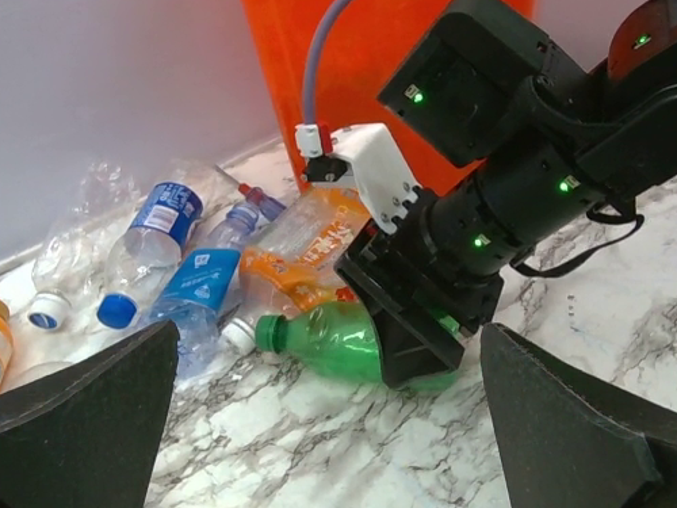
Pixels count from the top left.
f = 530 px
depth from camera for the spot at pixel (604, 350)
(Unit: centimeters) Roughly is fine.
About 41cm from the camera.

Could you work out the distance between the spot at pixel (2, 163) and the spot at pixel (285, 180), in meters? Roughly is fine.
0.31m

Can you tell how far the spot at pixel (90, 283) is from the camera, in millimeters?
Roughly 552mm.

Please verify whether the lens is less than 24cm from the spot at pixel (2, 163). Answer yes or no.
No

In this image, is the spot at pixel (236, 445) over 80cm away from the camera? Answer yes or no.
No

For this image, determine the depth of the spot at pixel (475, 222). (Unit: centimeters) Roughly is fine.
That's 28cm.

